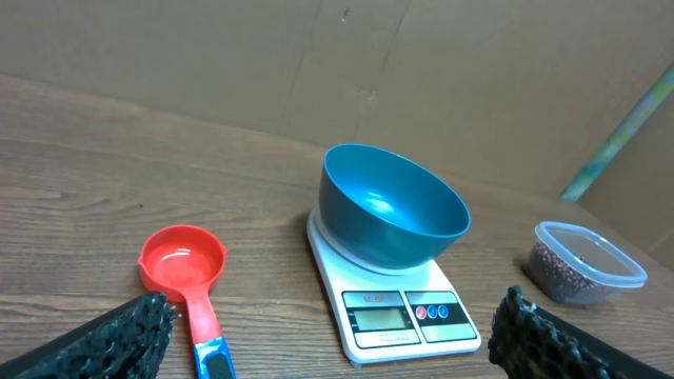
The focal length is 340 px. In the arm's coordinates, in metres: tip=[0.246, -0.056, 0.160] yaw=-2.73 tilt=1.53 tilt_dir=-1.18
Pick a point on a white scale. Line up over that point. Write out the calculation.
White scale: at (401, 315)
Where the gripper would land: below the picture
Error right in the picture ≈ 0.124 m
Error up in the picture ≈ 0.161 m
Picture right, in the arm's axes = (cos(yaw), sin(yaw)) = (cos(-2.73), sin(-2.73)) = (-0.916, -0.400)
Picture up, in the arm's axes = (-sin(yaw), cos(yaw)) = (0.400, -0.916)
Move = error right · picture right + error up · picture up = 0.124 · (-0.916, -0.400) + 0.161 · (0.400, -0.916) = (-0.049, -0.197) m
New position = tip + move = (0.246, -0.056) + (-0.049, -0.197) = (0.197, -0.253) m
Distance to move = √((-0.049)² + (-0.197)²) = 0.203 m
Lined up to begin with (within 0.02 m)? 0.203 ≥ 0.02, so no
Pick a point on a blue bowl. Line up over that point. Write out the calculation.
Blue bowl: at (394, 212)
Where the gripper would land: below the picture
Error right in the picture ≈ 0.128 m
Error up in the picture ≈ 0.311 m
Picture right, in the arm's axes = (cos(yaw), sin(yaw)) = (cos(-2.73), sin(-2.73)) = (-0.916, -0.400)
Picture up, in the arm's axes = (-sin(yaw), cos(yaw)) = (0.400, -0.916)
Move = error right · picture right + error up · picture up = 0.128 · (-0.916, -0.400) + 0.311 · (0.400, -0.916) = (0.007, -0.336) m
New position = tip + move = (0.246, -0.056) + (0.007, -0.336) = (0.253, -0.392) m
Distance to move = √(0.007² + (-0.336)²) = 0.336 m
Lined up to begin with (within 0.02 m)? 0.336 ≥ 0.02, so no
